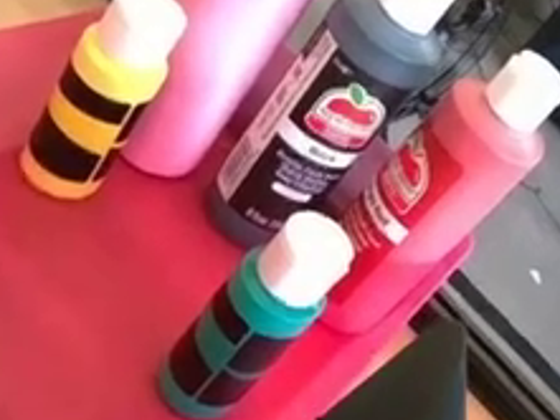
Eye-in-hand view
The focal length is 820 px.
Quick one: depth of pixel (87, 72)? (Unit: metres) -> 0.344 metres
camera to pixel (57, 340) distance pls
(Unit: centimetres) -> 34.1 centimetres
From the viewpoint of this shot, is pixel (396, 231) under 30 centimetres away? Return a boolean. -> False
